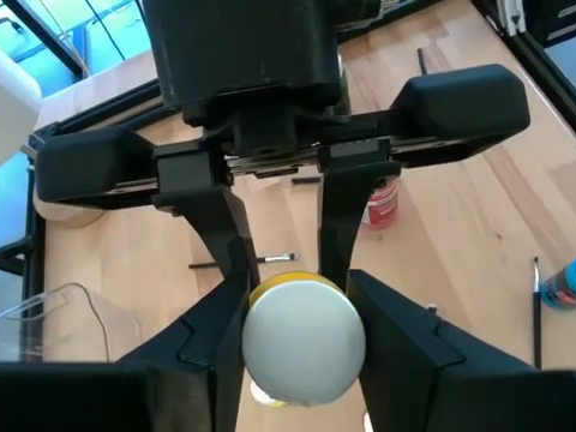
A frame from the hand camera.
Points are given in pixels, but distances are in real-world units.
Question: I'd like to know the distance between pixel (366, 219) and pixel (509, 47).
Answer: Around 12.0 inches

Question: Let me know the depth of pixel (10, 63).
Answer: Around 16.1 inches

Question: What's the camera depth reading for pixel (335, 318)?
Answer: Around 3.3 inches

